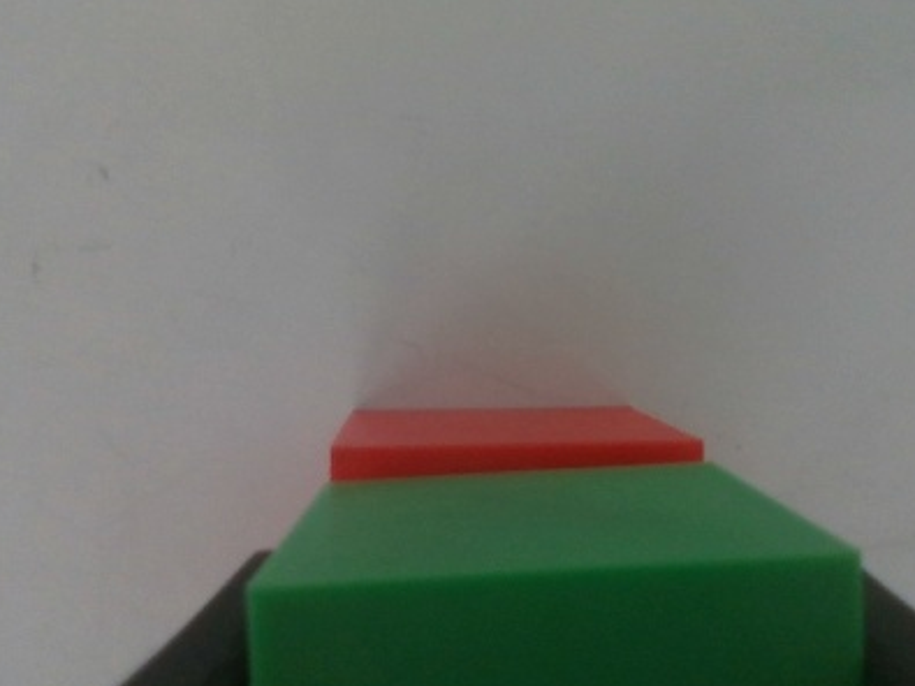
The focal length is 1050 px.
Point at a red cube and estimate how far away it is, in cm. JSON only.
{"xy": [515, 439], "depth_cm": 16.3}
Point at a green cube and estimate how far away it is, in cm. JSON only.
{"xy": [554, 617], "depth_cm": 9.0}
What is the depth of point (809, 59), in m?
0.189
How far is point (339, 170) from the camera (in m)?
0.183
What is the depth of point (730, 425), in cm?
19.1
